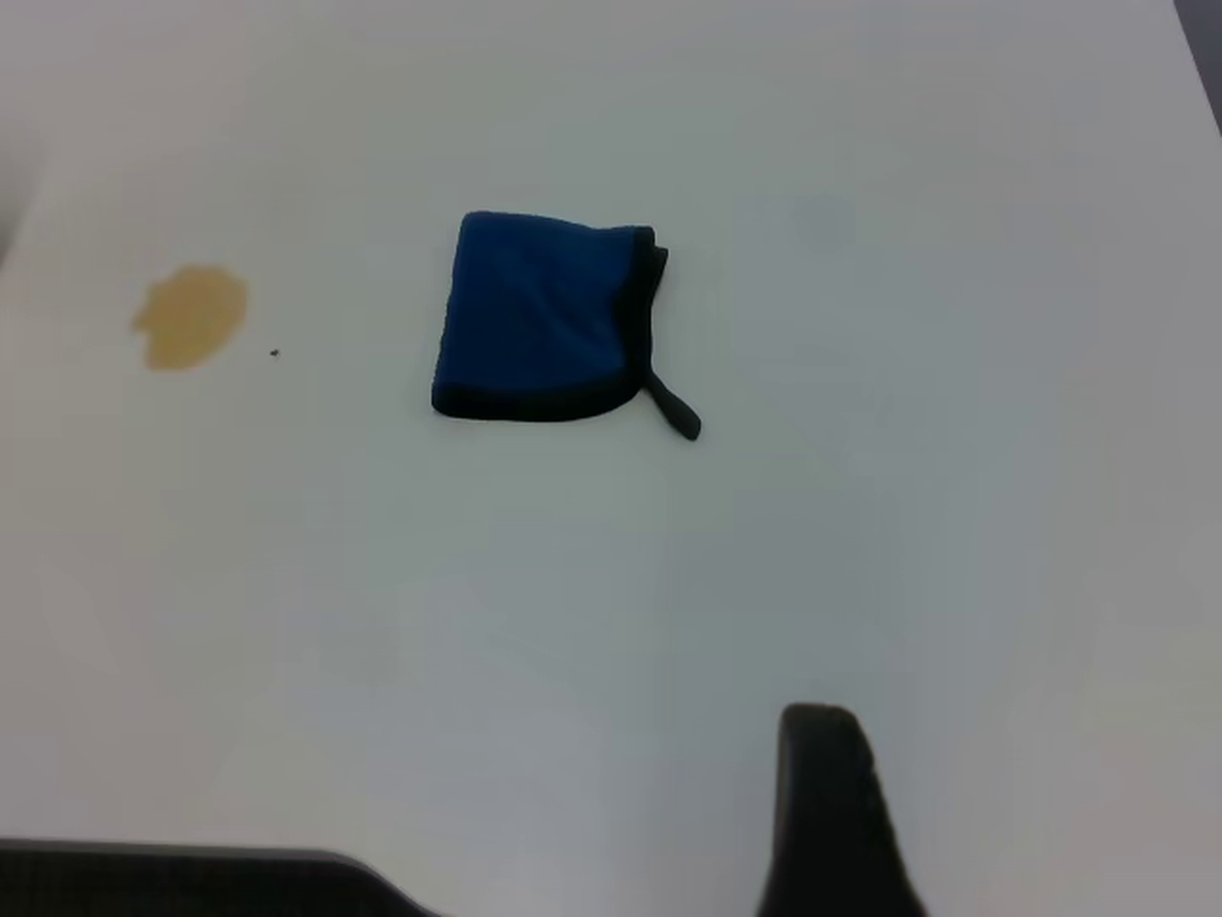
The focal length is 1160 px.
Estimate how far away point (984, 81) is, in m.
0.695
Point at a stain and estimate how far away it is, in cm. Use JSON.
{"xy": [193, 314], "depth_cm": 60.1}
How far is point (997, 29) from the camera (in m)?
0.720
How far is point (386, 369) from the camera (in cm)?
58.2
